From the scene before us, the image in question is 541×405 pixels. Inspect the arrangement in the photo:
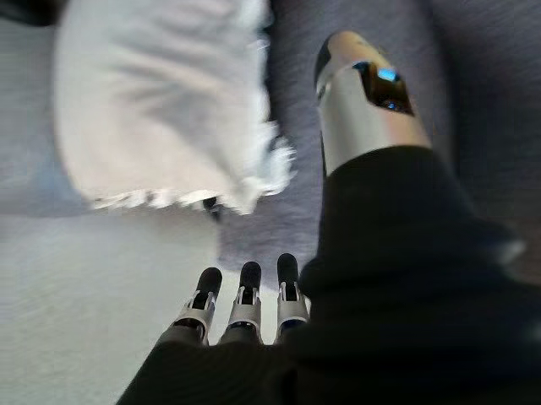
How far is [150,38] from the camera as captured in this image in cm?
25.6

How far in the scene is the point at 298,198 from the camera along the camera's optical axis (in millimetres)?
295

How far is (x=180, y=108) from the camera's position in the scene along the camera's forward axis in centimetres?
25.6

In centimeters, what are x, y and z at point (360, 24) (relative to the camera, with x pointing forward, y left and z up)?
(33.5, -11.9, 23.4)

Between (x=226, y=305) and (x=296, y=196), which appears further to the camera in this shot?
(x=226, y=305)

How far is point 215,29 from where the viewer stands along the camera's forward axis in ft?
0.846

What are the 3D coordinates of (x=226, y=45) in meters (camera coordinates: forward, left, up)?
(0.260, 0.042, 0.161)

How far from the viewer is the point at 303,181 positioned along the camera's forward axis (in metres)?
0.296

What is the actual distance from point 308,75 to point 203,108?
131mm

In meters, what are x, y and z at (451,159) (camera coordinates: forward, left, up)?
(0.677, -0.476, 0.125)

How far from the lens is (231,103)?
262 mm

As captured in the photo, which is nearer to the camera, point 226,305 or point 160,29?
point 160,29

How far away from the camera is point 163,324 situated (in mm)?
597

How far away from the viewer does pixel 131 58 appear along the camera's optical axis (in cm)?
26.1

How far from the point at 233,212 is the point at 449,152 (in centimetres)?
60.8

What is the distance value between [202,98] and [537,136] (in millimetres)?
749

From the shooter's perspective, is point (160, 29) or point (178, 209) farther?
point (178, 209)

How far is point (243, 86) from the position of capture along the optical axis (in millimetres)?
265

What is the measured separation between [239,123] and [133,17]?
0.146m

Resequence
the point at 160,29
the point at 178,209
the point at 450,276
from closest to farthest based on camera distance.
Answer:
1. the point at 450,276
2. the point at 160,29
3. the point at 178,209

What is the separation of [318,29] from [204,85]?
0.529 feet

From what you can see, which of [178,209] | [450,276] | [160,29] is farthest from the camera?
[178,209]

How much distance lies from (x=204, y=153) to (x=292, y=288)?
17.5 centimetres
